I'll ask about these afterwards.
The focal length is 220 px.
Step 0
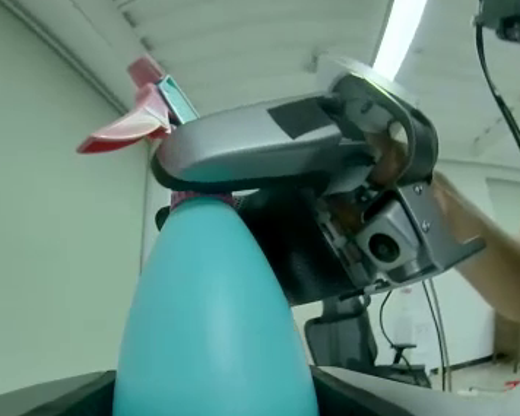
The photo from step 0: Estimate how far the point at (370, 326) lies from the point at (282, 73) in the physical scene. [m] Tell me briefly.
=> 2.20 meters
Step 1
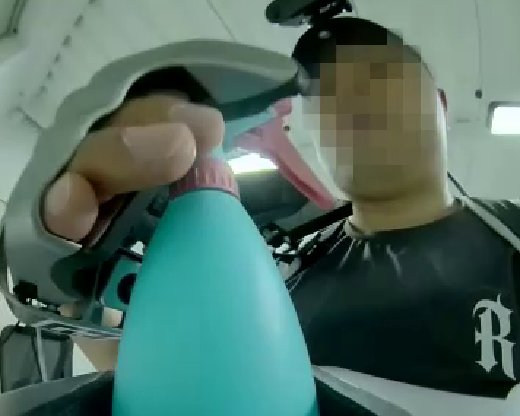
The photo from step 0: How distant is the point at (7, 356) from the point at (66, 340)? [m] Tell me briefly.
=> Around 0.34 meters, point to point.
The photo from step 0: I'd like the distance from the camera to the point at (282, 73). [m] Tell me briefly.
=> Around 1.97 meters.
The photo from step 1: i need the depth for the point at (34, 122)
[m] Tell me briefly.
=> Close to 1.64 meters.
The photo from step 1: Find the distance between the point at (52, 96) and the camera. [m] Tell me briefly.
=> 1.68 meters.
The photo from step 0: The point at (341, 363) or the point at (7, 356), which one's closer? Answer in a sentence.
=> I'd say the point at (7, 356).
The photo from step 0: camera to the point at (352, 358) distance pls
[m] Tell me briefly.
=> Estimated at 1.24 meters.
